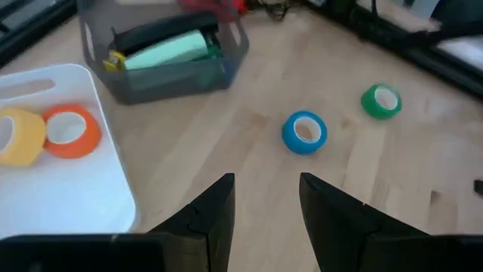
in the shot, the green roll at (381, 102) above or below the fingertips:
above
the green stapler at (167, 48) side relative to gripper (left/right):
left
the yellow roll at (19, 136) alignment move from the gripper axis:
left: 9.6 in, then down: 1.1 in
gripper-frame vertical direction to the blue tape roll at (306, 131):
down
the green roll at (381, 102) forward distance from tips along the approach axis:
12.1 in
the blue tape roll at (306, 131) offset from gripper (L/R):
right: 3.2 in
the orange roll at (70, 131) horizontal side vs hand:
left
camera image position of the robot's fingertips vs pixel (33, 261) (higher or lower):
higher
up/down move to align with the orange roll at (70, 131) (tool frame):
down: 1.3 in
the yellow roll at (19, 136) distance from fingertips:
11.1 in
